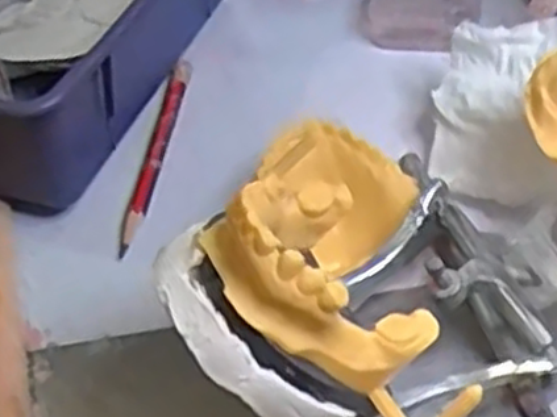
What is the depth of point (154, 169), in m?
0.390
